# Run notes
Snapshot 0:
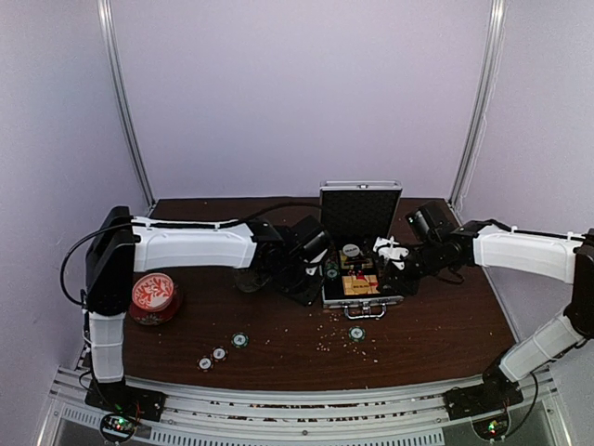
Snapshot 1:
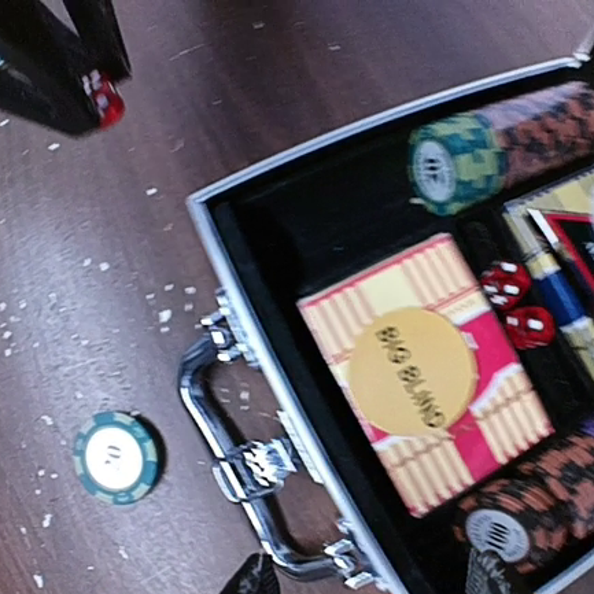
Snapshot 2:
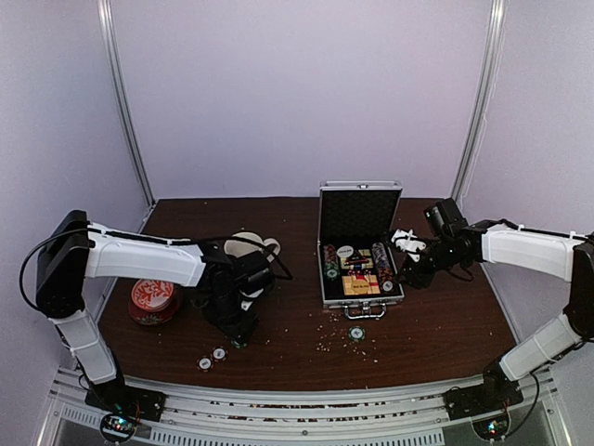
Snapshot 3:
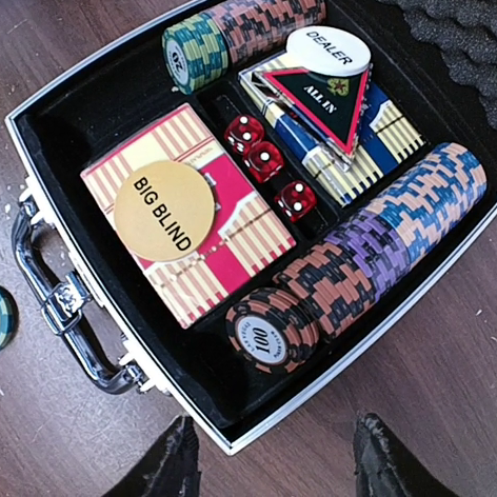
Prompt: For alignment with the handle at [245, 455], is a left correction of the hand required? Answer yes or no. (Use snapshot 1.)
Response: Yes

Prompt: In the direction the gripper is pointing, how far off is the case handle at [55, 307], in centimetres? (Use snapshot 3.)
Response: That'd be 5.9 cm.

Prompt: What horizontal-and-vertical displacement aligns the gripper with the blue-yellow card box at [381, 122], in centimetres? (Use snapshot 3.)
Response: Slide 5.8 cm right and 7.3 cm up.

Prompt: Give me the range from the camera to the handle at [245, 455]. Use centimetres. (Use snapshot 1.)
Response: Estimated at 16.2 cm.

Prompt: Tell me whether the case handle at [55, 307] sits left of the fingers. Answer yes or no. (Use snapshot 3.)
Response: Yes

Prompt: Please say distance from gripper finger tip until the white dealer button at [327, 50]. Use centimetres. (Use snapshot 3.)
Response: Looks like 18.1 cm.

